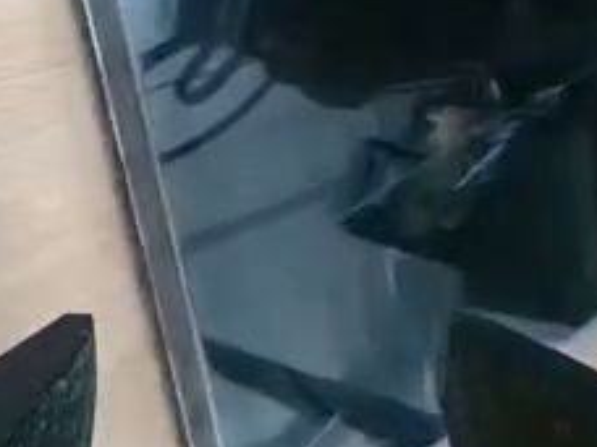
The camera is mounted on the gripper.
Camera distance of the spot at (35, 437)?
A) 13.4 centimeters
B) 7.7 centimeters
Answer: B
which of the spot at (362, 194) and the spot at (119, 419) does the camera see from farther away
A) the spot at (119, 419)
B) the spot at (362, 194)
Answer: B
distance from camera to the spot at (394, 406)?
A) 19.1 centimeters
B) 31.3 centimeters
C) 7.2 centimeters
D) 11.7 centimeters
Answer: A
